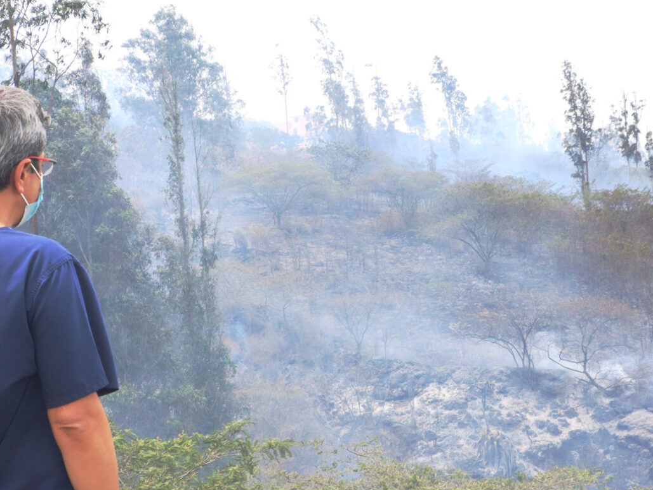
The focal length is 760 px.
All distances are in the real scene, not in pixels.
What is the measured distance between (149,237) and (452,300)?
8261mm

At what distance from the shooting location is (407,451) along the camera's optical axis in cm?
1700

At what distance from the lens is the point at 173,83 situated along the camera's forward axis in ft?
66.8

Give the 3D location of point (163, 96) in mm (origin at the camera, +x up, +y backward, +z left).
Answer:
(3908, -19757, 4302)

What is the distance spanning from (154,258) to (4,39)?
9.24 meters

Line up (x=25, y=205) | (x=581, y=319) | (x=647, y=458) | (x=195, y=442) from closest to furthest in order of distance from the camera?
(x=25, y=205) → (x=195, y=442) → (x=647, y=458) → (x=581, y=319)

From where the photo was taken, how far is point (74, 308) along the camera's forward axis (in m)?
0.90

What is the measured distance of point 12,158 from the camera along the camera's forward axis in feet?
3.23

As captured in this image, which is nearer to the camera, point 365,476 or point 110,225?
point 365,476

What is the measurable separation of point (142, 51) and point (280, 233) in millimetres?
9005

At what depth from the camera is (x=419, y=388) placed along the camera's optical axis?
1817 centimetres

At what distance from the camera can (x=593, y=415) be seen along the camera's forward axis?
16068mm

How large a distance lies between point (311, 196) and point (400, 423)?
10663 mm

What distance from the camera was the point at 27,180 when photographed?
1.03m

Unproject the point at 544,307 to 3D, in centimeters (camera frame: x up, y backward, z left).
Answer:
(-156, -1920, -541)

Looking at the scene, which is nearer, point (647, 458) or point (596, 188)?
point (647, 458)

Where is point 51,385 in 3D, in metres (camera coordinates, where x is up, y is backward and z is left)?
(-0.17, -0.89, 0.32)

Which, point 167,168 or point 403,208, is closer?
point 403,208

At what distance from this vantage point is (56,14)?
9.94m

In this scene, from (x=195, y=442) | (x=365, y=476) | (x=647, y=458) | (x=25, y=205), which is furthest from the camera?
(x=647, y=458)

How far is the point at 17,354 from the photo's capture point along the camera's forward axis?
2.93 ft

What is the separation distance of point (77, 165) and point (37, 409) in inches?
643

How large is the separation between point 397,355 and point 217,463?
565 cm
